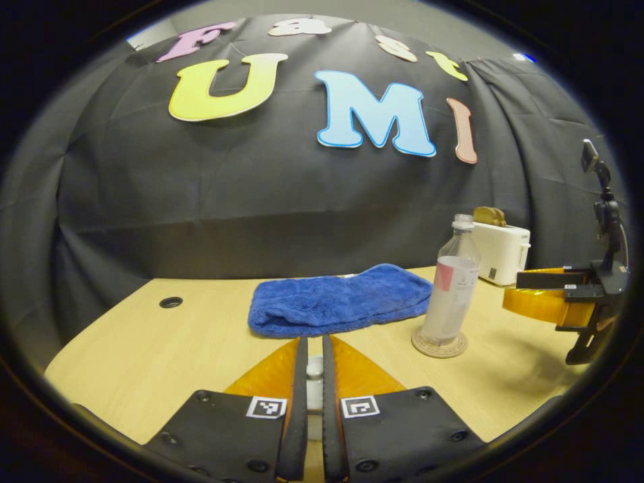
bottle pixel: (452,288)
more remote of the point at (178,106) and the coaster: point at (178,106)
the folded blue towel distance to camera (centimeters): 38.7
straight-line distance the point at (489,296) to the point at (265,245) (centimeters): 60.1
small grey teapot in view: No
